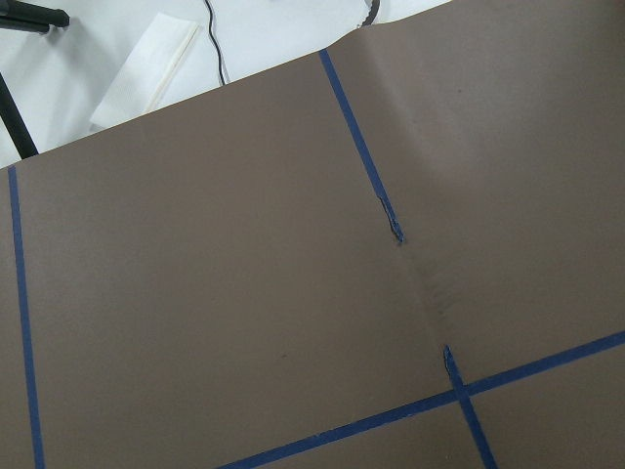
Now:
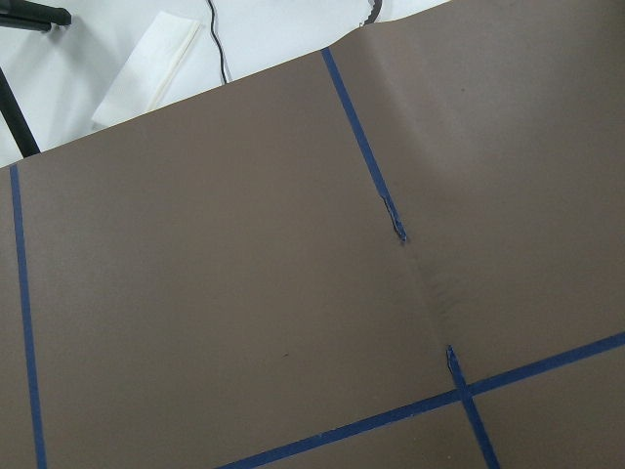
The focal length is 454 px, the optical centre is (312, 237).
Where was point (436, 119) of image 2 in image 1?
[433, 120]
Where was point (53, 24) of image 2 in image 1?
[51, 26]
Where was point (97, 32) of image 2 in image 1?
[95, 34]
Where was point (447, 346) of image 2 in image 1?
[444, 346]
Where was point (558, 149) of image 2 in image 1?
[554, 149]
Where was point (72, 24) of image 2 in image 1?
[70, 26]
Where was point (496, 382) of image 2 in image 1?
[493, 382]
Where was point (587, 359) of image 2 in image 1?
[584, 359]
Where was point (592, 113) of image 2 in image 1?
[588, 114]
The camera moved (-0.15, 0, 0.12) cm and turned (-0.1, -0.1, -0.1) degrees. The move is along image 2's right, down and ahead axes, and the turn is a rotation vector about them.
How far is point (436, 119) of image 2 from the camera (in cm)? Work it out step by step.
In image 1: (433, 120)
Lens distortion: small
Corrected for the turn = (433, 120) rotated by (0.1, 0.1, 0.1) degrees = (434, 119)
Shift in x = 434 − 436 = -2 px, too small to triangulate
Estimated depth ≈ 48.4 cm
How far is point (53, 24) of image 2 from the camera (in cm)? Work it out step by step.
In image 1: (51, 26)
Lens distortion: small
Corrected for the turn = (51, 26) rotated by (0.1, 0.1, 0.1) degrees = (52, 25)
Shift in x = 52 − 53 = -1 px, too small to triangulate
Estimated depth ≈ 76.6 cm
